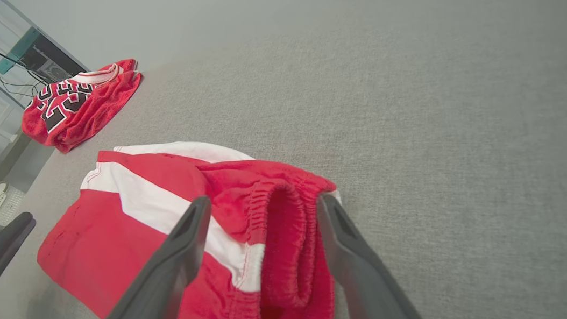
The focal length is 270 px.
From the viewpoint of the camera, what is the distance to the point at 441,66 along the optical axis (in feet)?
0.65

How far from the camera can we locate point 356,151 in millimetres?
184

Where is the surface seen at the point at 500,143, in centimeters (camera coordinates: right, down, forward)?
(11.9, -0.9, 15.3)

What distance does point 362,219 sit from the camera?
0.16 metres

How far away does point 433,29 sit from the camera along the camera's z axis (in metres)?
0.22

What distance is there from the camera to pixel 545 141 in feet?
0.47

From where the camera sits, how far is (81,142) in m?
0.41

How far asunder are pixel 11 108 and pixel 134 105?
6.311 feet

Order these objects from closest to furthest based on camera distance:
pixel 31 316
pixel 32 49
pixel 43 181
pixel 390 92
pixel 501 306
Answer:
pixel 501 306 < pixel 390 92 < pixel 31 316 < pixel 43 181 < pixel 32 49

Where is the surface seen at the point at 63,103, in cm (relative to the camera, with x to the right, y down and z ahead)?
(-35.4, -9.1, 39.2)

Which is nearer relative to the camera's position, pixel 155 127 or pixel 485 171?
pixel 485 171

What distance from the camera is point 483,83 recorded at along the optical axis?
177 mm

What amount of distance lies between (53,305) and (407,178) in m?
0.34

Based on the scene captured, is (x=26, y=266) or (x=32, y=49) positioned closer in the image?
(x=26, y=266)

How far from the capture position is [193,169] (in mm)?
201

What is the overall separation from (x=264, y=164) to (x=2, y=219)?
4.909 feet

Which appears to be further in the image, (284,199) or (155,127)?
(155,127)

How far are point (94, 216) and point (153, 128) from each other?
0.12 m

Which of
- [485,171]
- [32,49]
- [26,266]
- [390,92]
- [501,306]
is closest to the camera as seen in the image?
[501,306]

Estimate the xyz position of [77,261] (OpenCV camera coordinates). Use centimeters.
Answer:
(-19.4, 9.7, 23.2)

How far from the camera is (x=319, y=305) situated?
5.12 inches

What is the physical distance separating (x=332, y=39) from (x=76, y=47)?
0.94 m

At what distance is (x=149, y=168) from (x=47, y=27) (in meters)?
0.90
